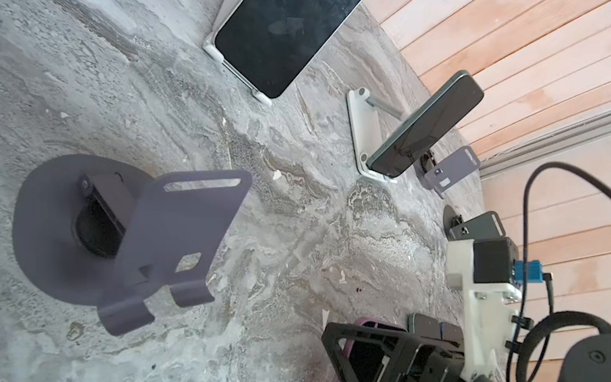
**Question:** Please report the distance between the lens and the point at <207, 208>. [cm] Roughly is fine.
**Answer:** 19 centimeters

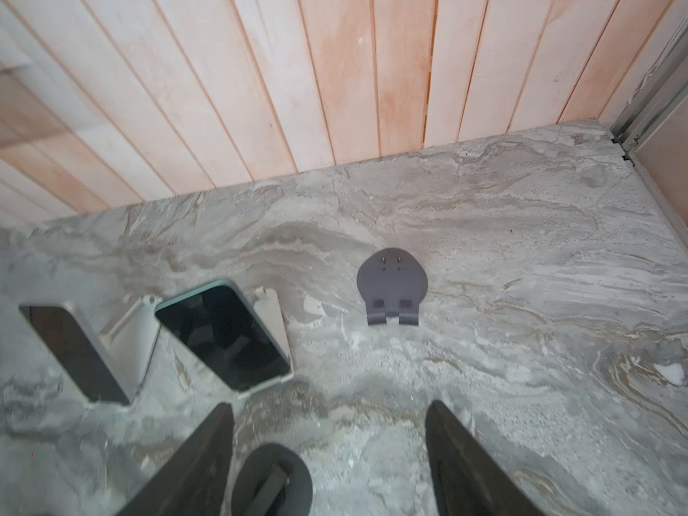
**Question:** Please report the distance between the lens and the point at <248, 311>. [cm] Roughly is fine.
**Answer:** 25 centimeters

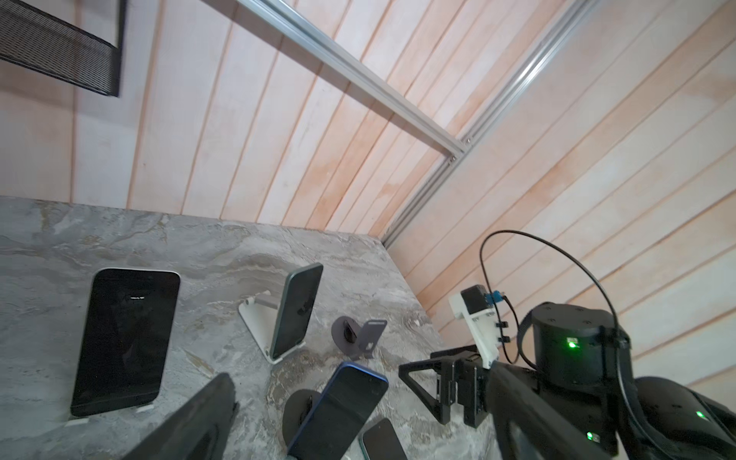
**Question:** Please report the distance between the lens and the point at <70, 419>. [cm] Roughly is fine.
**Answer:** 26 centimeters

